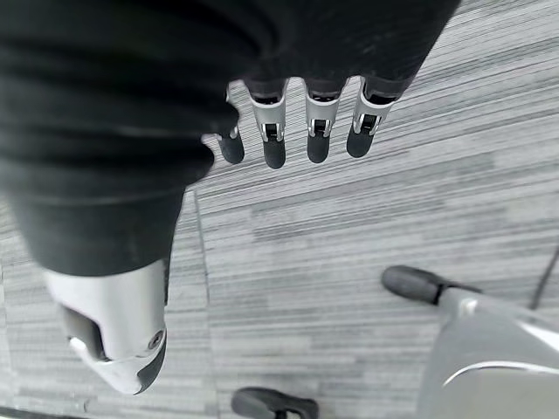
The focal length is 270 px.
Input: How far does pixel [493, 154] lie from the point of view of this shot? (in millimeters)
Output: 522 millimeters
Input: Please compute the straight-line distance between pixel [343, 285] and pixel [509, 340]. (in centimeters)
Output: 34.6 centimeters
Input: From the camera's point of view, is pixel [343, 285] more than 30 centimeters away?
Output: Yes
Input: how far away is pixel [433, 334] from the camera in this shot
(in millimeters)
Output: 549 millimeters
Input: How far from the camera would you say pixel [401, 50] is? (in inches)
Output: 2.8 inches
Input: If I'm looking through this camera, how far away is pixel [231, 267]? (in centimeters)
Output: 68.5 centimeters
